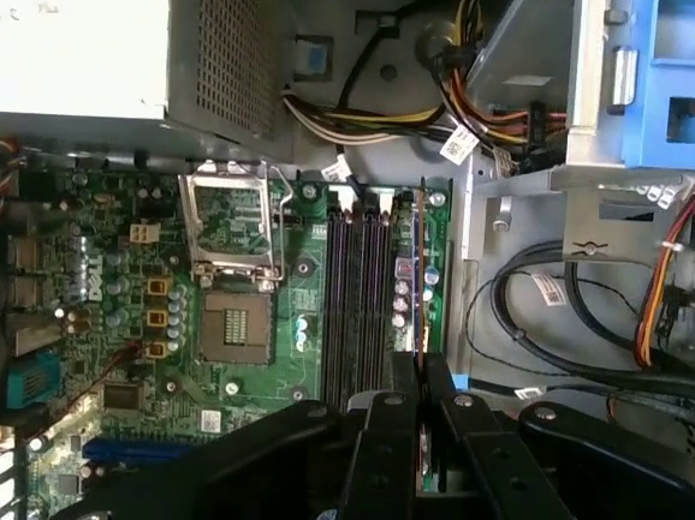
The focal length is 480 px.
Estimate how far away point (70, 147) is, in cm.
24.1
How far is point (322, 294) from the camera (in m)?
0.271
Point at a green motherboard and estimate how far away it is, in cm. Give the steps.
Position in the image: (172, 352)
Edges: (52, 343), (441, 343)
Span in pixels = 441 − 52 = 389 px
Real span ≈ 22.8 cm
Distance from the camera = focal length × real span / span in pixels = 480 × 22.8 / 389 = 28.1 cm
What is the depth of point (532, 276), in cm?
27.0
